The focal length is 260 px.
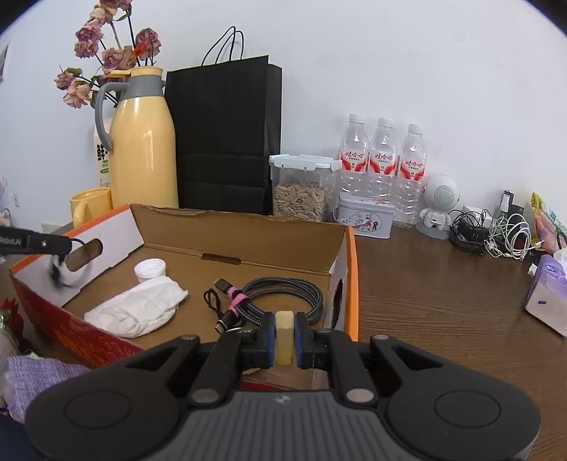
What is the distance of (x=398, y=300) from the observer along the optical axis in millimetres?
291

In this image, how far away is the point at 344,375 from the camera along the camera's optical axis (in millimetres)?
65

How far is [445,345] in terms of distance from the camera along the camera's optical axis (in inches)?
8.64

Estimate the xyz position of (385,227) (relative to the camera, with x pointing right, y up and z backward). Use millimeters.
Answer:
(187, 52, -457)

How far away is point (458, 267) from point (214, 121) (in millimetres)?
528

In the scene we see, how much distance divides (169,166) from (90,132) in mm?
558

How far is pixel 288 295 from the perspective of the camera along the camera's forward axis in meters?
0.289

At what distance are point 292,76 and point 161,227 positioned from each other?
1.400ft

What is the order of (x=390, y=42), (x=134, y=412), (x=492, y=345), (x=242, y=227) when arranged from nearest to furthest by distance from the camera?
(x=134, y=412) < (x=492, y=345) < (x=242, y=227) < (x=390, y=42)

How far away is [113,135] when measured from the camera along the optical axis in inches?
13.96

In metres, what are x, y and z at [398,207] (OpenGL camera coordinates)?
(0.237, 0.100, -0.506)

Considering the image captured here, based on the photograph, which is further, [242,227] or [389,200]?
[389,200]

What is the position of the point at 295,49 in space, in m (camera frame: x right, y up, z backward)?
(0.025, 0.458, -0.454)

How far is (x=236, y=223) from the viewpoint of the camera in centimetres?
32.8

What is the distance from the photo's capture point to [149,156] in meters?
0.393

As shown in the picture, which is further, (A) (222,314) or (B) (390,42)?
(B) (390,42)

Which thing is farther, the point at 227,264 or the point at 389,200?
the point at 389,200

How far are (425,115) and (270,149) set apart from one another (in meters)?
0.347

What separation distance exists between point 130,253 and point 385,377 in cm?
38.9

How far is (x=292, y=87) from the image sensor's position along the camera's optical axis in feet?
1.629

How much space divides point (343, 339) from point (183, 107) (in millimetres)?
563

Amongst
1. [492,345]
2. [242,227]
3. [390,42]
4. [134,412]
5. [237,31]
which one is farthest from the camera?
[237,31]

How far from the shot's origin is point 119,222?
0.329 metres
